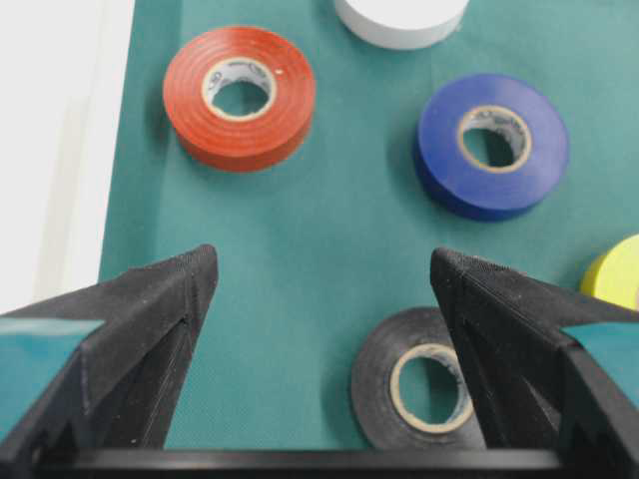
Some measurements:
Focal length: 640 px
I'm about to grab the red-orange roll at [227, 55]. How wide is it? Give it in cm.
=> About 7.3 cm.
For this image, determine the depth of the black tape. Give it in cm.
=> About 27.8 cm.
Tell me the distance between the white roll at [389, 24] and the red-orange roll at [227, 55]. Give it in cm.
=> About 8.5 cm.
